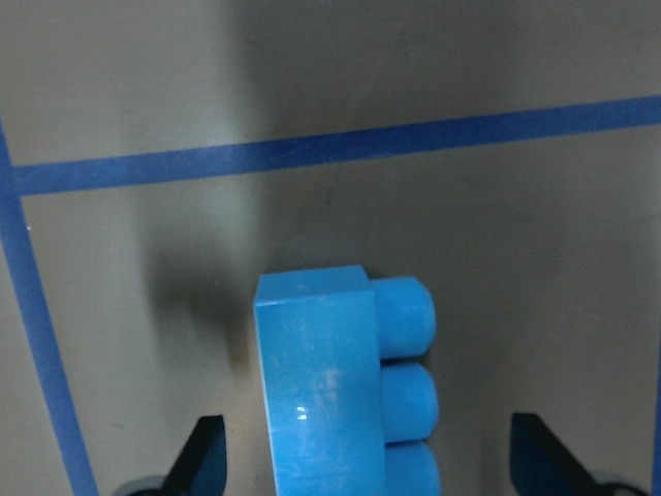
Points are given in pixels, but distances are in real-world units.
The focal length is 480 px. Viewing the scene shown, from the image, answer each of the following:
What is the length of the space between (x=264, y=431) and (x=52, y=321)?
0.09 meters

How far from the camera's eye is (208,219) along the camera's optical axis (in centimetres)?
16.6

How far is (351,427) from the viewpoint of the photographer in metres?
0.15

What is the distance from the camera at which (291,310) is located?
0.14 metres

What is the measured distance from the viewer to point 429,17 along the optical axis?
0.509 ft

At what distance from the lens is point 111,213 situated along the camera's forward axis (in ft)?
0.53

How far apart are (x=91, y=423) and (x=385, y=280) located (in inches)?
4.88

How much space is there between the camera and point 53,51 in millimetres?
150

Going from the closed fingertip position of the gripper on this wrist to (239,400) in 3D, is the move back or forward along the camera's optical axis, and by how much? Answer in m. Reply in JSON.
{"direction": "forward", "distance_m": 0.023}

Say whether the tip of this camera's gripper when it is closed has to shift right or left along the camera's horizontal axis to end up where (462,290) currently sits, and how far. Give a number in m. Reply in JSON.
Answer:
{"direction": "right", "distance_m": 0.036}

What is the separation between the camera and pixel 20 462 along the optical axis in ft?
0.60

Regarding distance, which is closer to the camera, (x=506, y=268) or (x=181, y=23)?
(x=181, y=23)

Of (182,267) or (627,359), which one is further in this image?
(627,359)

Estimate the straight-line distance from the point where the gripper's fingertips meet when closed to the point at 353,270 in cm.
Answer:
5.1

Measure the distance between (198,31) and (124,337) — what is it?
0.11 m

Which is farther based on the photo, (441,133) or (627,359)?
(627,359)

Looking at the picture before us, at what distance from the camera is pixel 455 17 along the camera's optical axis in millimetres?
156

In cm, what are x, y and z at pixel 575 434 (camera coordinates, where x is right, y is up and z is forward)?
(10.0, -7.6, 19.8)

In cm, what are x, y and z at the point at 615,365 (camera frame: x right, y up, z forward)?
(11.3, -4.6, 19.1)

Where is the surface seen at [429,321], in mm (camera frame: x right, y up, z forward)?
(31, -23, 154)

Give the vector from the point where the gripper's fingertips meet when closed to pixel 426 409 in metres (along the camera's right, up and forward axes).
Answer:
(0.019, 0.004, 0.000)

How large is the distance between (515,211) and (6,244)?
0.18 metres

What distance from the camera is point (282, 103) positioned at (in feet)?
0.52

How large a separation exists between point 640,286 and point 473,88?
0.10m

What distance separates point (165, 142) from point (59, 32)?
0.148 feet
